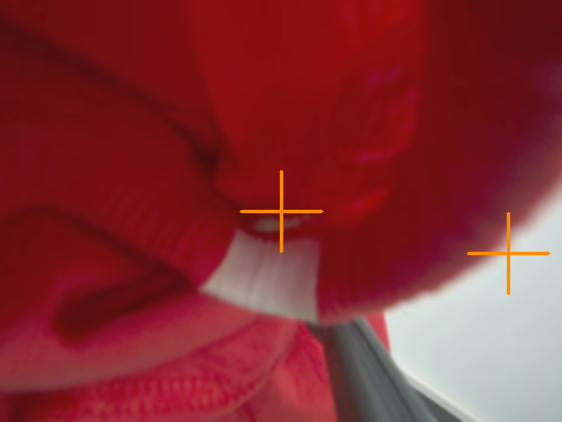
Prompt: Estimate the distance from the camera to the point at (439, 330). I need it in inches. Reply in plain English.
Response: The camera's distance to the point at (439, 330) comes out to 23.4 in.

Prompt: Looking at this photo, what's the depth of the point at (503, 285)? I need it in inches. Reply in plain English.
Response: As far as I can tell, the point at (503, 285) is 19.9 in from the camera.

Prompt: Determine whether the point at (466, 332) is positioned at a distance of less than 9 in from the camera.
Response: No.

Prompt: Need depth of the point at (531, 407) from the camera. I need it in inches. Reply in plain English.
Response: In camera coordinates, the point at (531, 407) has a depth of 20.1 in.

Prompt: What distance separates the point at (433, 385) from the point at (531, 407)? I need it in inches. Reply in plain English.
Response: As the crow flies, the point at (433, 385) to the point at (531, 407) is 6.6 in.

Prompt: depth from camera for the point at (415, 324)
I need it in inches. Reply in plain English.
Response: The point at (415, 324) has a depth from the camera of 24.6 in.

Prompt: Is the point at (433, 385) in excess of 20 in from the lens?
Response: Yes.

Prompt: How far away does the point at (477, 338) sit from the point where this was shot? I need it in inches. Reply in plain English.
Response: The range from the camera to the point at (477, 338) is 21.7 in.

